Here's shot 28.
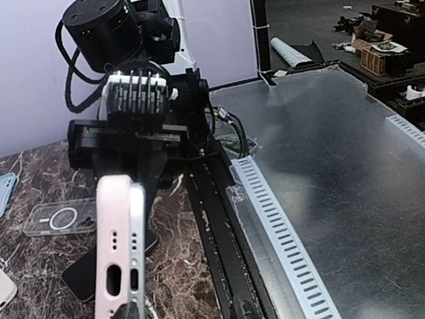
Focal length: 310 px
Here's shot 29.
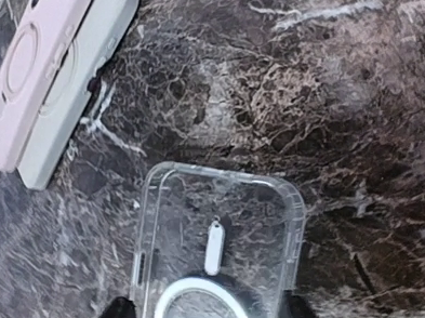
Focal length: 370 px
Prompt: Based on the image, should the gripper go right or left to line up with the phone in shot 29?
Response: left

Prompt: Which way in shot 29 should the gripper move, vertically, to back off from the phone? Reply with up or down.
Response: down

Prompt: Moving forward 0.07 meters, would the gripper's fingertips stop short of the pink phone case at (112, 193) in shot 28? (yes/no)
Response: no

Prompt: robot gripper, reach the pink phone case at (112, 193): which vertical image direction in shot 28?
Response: up

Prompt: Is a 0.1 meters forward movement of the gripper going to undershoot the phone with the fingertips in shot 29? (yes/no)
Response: yes

